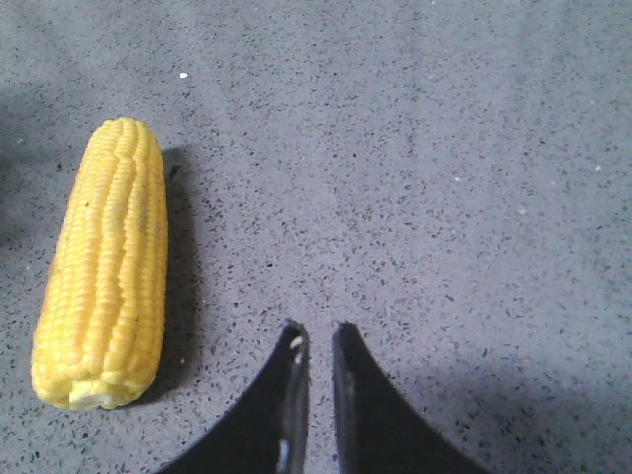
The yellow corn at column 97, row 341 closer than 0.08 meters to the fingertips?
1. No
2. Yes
1
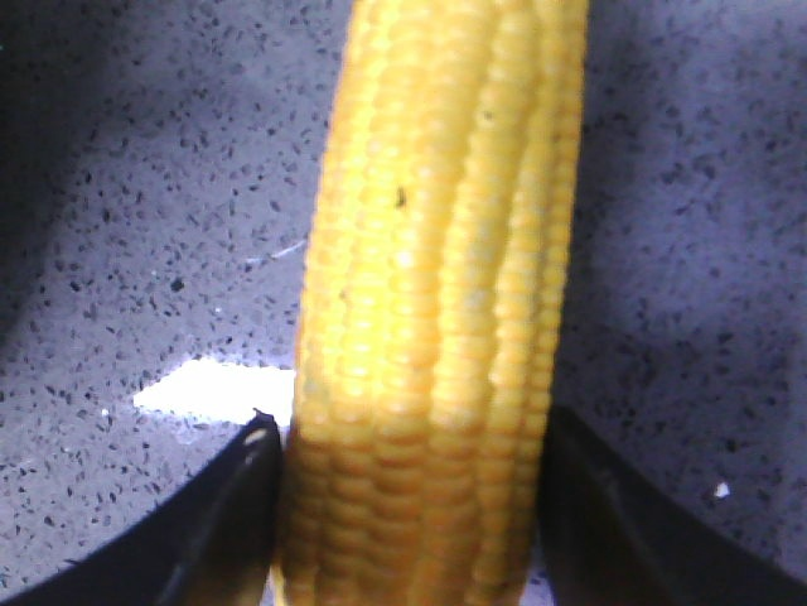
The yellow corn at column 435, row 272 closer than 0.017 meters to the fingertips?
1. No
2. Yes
1
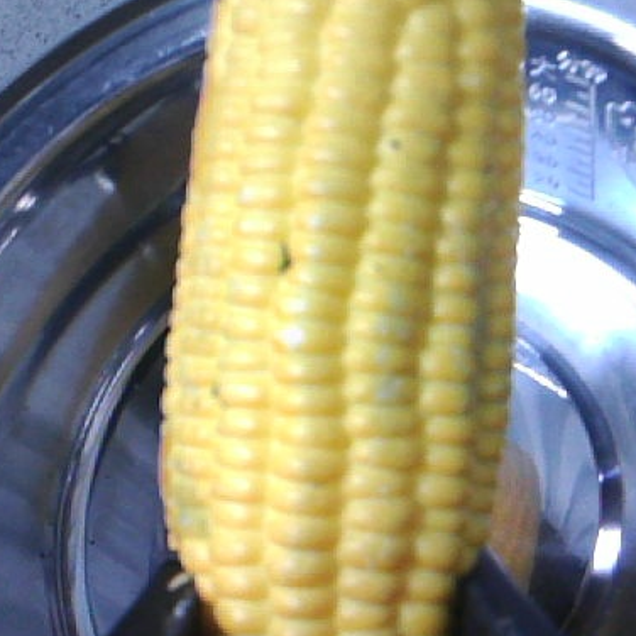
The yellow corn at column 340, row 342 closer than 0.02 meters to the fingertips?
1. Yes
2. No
2
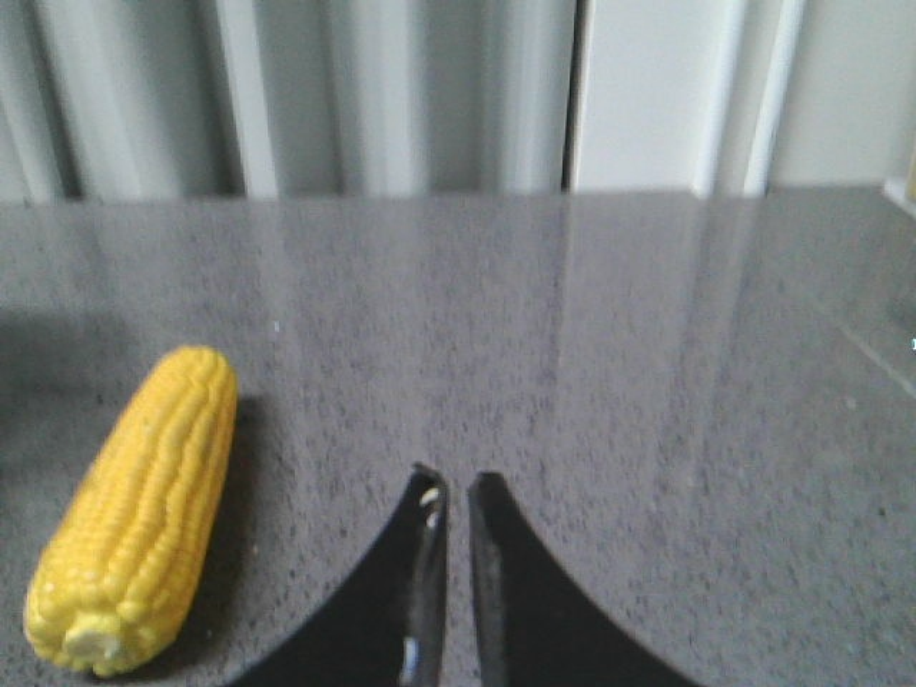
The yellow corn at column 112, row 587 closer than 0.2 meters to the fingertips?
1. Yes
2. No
1
